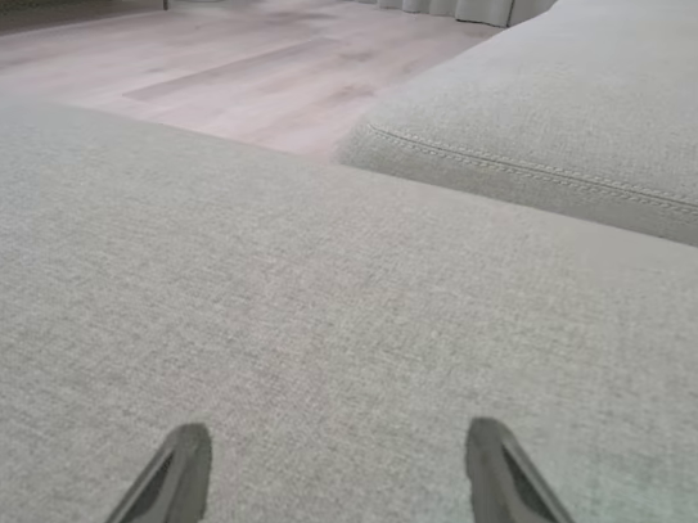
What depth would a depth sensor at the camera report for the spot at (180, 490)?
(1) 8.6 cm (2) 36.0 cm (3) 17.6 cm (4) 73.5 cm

1

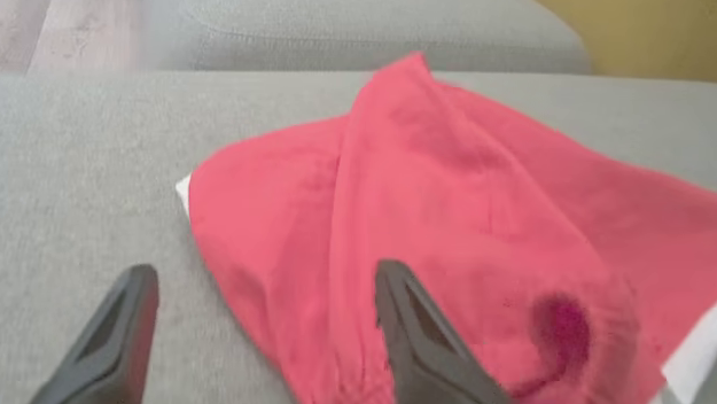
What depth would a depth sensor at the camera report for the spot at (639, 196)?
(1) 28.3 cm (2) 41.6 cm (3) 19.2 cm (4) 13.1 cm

1

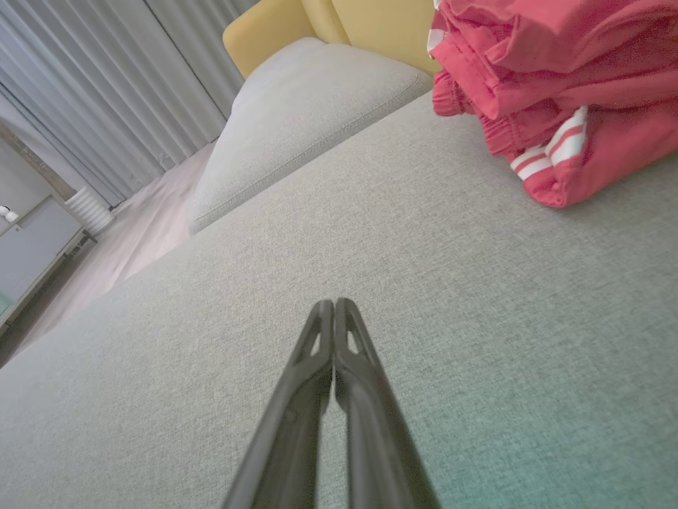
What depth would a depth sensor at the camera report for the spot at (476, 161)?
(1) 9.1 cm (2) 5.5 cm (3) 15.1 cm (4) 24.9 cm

4

